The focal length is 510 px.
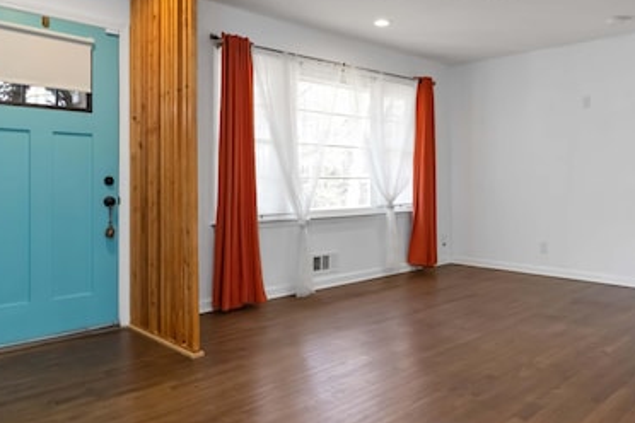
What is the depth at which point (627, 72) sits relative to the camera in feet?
16.6

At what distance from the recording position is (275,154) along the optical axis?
5.02 meters

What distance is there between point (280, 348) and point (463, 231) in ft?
13.2

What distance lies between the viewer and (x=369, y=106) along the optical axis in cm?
580

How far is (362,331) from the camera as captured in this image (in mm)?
3908

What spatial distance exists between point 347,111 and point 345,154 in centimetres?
47

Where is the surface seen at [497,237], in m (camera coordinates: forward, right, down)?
(6.40, 2.36, 0.34)

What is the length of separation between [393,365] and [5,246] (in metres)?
2.71

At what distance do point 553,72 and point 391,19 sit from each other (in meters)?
2.27

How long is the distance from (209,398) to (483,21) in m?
4.09

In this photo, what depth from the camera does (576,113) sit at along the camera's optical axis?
553 centimetres

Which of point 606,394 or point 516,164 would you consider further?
point 516,164

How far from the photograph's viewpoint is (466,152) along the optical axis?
22.1ft

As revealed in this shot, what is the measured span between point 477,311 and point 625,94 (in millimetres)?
2960

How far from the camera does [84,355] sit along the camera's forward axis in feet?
11.8

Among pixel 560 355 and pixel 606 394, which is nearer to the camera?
pixel 606 394

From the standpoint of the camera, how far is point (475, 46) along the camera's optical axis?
577 centimetres

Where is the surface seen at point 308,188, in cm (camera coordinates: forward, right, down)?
(529, -7, -24)

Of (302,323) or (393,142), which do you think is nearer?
(302,323)

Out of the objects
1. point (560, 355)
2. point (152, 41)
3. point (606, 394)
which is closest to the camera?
point (606, 394)

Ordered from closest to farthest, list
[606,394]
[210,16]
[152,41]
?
[606,394]
[152,41]
[210,16]

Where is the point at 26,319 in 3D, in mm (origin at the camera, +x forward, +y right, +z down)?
(3858, -1977, 745)

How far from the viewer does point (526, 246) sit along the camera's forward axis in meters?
6.08
